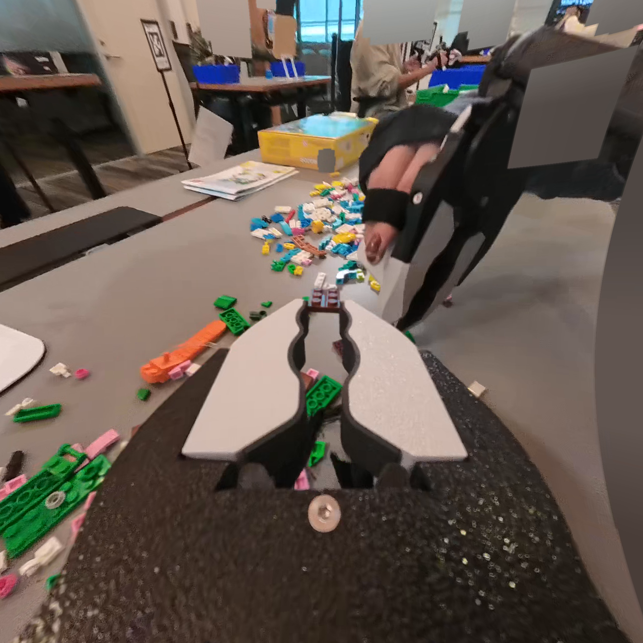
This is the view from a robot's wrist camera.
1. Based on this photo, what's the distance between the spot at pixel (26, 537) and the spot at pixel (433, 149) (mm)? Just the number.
302
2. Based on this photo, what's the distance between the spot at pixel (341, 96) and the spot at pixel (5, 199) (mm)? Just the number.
2210
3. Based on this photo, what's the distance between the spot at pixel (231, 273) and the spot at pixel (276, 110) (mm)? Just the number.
3844
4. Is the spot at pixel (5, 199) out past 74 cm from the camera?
yes
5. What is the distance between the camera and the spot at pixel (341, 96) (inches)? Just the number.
82.2
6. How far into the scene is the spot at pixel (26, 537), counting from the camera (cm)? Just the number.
13.4
